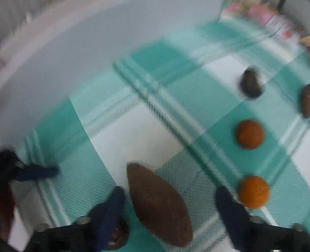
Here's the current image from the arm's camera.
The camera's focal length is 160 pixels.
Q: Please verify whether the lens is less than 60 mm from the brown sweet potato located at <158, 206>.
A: No
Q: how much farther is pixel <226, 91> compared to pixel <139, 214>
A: Looks like 64 mm.
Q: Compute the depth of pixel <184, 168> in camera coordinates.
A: Estimated at 149 mm.
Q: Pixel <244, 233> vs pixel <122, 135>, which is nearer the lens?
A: The closer one is pixel <244, 233>.
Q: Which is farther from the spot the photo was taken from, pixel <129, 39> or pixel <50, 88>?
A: Looks like pixel <129, 39>.
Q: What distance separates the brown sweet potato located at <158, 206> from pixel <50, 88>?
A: roughly 193 mm
